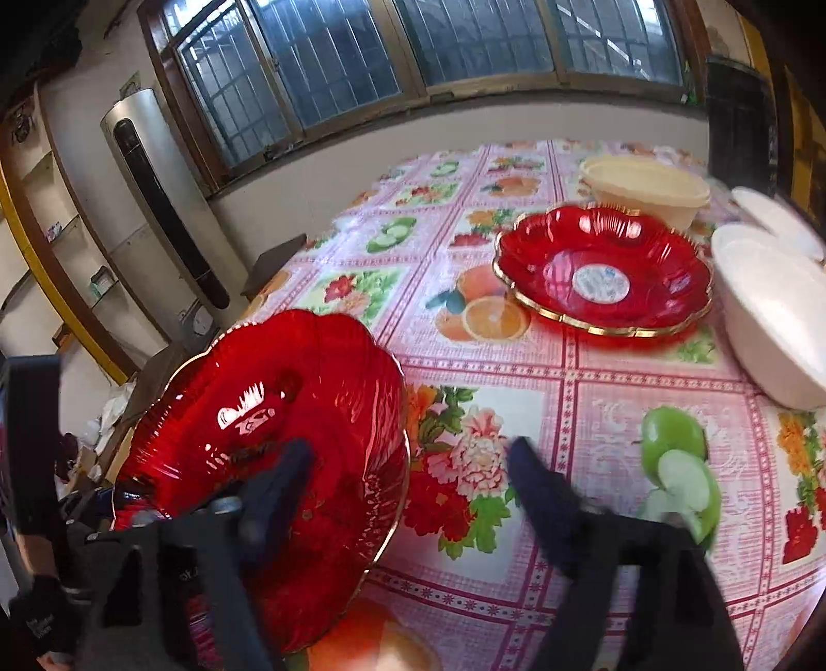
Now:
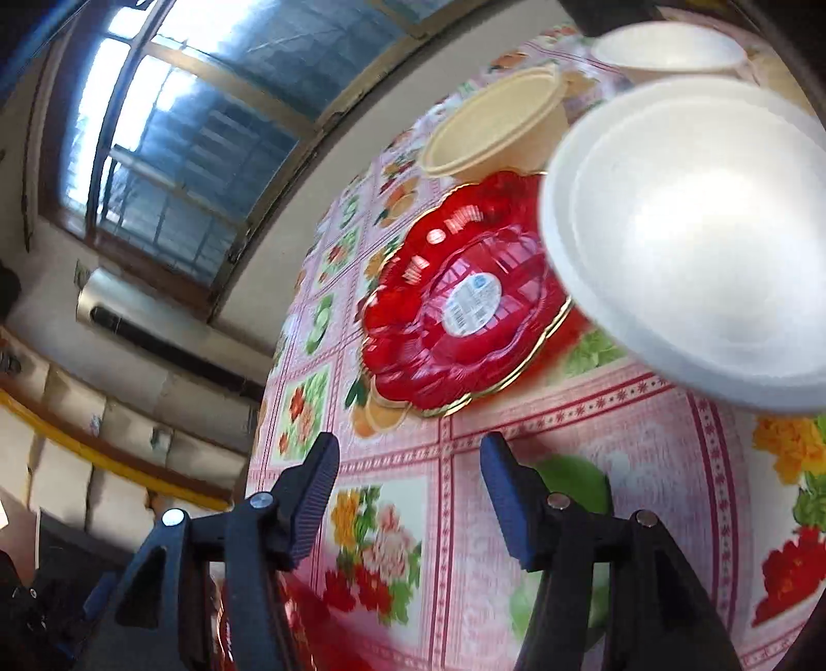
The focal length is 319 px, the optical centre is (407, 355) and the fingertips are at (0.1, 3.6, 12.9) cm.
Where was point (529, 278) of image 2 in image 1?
[656, 291]
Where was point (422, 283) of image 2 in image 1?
[557, 247]
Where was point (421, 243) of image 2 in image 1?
[568, 222]
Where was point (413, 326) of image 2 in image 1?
[543, 272]
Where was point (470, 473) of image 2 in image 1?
[596, 400]
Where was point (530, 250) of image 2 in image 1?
[658, 275]
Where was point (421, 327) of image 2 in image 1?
[550, 276]
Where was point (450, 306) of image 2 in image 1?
[581, 276]
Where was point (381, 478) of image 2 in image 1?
[477, 382]
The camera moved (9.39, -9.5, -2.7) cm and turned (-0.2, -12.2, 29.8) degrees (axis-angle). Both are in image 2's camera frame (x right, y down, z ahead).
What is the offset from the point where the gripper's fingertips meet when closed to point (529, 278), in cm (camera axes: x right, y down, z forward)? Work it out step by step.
In image 1: (656, 291)
Lens distortion: too large to triangulate
Estimated depth ≈ 15.0 cm
Right of the camera ≈ 6.2 cm
Down from the camera ≈ -4.0 cm
Offset = (right, down, depth) − fingertips = (6.2, -4.0, 15.0) − (0.1, 3.6, 12.9) = (6.1, -7.6, 2.1) cm
Between the fingers? no
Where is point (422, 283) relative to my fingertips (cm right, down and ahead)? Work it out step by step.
In image 1: (557, 247)
Lens distortion: too large to triangulate
Estimated depth ≈ 21.0 cm
Right of the camera ≈ 1.0 cm
Down from the camera ≈ -4.9 cm
Offset = (right, down, depth) − fingertips = (1.0, -4.9, 21.0) − (0.1, 3.6, 12.9) = (0.9, -8.5, 8.1) cm
Between the fingers? no
